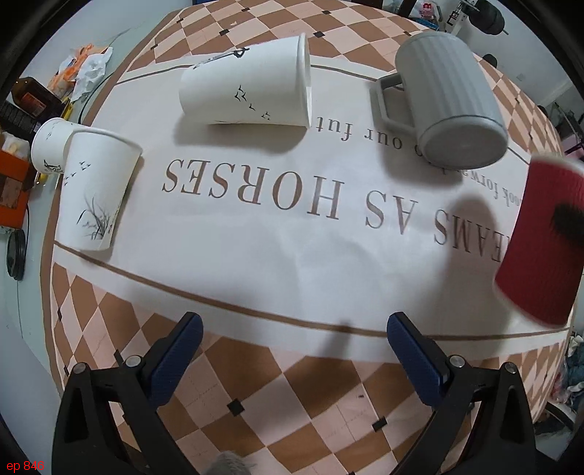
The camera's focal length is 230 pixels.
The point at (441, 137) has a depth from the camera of 10.9 cm.
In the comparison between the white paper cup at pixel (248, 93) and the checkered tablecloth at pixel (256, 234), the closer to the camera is the white paper cup.
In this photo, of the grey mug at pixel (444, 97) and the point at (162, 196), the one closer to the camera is the grey mug at pixel (444, 97).
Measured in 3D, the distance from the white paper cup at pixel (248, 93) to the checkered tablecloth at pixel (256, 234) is 9.1 cm.
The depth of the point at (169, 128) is 15.6 cm.
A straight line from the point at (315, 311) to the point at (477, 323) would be 15.0 cm long.
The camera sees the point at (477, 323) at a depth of 13.8 cm.
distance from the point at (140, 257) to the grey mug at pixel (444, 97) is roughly 24.3 cm
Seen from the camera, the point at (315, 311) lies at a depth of 14.2 cm.
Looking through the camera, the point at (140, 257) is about 14.6 cm away.
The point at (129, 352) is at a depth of 13.8 cm.
